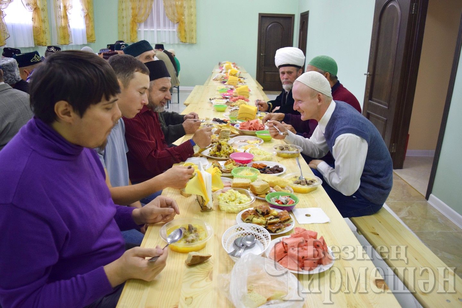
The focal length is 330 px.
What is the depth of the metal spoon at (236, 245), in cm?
126.3
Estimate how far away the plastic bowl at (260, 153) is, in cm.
228.9
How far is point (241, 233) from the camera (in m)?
1.33
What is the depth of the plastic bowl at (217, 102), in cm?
423.8
